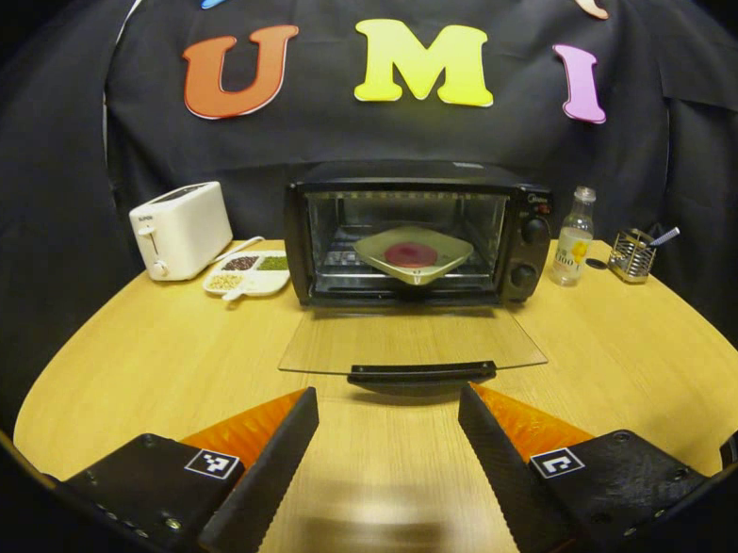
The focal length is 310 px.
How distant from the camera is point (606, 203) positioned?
0.638 metres

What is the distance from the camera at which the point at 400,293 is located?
37.5cm

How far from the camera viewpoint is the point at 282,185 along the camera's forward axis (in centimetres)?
62.4

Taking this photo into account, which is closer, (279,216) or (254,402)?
(254,402)

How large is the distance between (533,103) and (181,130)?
0.858 metres

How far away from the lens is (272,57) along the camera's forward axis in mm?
490

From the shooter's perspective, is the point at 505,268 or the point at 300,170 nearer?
the point at 505,268

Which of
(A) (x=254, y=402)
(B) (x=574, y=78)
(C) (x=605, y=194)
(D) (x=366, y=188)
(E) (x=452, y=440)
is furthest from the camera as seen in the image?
(C) (x=605, y=194)

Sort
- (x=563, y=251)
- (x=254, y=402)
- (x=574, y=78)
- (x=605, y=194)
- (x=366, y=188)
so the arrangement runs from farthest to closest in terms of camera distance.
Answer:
(x=605, y=194) > (x=574, y=78) > (x=563, y=251) > (x=366, y=188) > (x=254, y=402)

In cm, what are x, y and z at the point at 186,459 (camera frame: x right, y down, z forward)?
(-5.9, 6.5, 6.4)

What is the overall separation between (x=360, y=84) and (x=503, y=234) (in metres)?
0.508

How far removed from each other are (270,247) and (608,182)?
897 millimetres

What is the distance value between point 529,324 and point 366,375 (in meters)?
0.233

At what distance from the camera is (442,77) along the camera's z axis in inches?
20.90

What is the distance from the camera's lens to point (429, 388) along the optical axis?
0.783ft

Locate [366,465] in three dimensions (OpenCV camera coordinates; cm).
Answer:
(-0.6, 17.2, 19.7)

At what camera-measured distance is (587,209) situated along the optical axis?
359mm

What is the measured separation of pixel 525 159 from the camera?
606mm

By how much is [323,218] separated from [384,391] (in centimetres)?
28.1

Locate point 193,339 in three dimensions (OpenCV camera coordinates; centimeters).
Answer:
(-22.9, 9.4, 33.7)

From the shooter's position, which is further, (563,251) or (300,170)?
(300,170)

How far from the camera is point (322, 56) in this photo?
50.1 centimetres

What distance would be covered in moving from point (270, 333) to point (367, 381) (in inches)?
6.61
